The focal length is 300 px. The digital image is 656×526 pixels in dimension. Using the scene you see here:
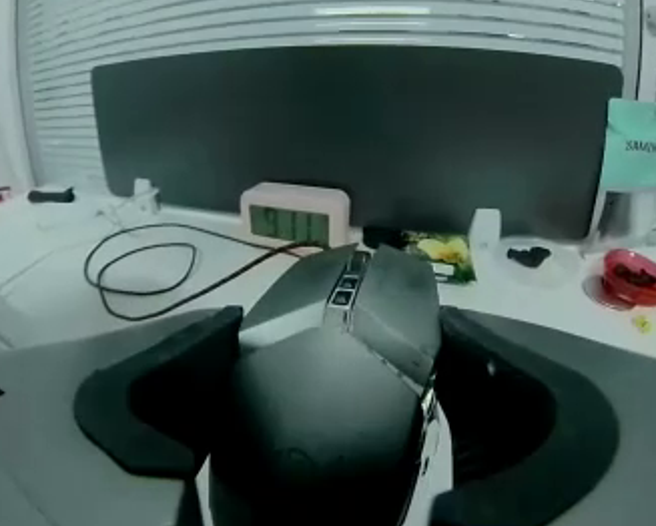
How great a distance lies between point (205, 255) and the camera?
382mm

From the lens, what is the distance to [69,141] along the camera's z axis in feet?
1.740

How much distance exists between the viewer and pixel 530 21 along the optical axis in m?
0.266

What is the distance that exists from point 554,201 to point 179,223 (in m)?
0.538

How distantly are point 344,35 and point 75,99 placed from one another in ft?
1.950

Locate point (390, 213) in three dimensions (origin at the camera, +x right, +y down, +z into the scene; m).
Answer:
(0.083, -0.063, 0.394)

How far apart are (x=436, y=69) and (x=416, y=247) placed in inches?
8.27

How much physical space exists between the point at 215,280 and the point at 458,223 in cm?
30.9

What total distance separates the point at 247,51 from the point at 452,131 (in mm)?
279

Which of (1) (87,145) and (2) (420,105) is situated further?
(1) (87,145)

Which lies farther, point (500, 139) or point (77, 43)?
point (77, 43)

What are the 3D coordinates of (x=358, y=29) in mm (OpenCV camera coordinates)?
(42, -309, 322)

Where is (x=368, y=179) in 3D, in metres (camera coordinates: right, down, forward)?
(0.052, -0.104, 0.374)

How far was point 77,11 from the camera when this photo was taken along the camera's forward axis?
365 millimetres

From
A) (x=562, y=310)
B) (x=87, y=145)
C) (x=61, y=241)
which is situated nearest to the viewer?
(x=562, y=310)

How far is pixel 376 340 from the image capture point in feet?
0.269

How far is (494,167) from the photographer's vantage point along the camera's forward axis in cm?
33.0

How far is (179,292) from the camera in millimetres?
322

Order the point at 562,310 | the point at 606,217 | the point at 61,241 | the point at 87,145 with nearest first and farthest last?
the point at 562,310
the point at 606,217
the point at 61,241
the point at 87,145

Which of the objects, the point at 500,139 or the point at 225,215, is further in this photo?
the point at 225,215

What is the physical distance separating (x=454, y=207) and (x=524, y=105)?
0.506 feet

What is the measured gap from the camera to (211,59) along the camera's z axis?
0.324m

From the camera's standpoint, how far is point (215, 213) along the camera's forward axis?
460 mm
